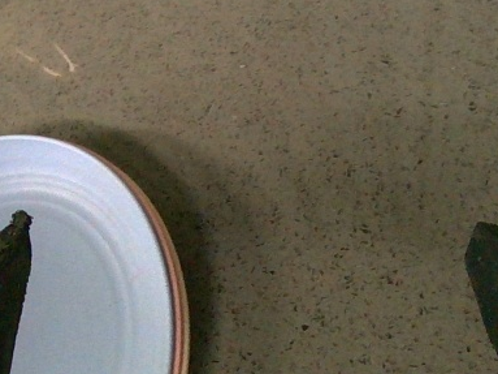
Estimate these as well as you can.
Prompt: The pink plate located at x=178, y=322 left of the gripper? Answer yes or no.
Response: Yes.

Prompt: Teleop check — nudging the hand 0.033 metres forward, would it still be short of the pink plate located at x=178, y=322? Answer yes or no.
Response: Yes.

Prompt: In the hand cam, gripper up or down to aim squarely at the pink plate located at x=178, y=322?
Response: Down.

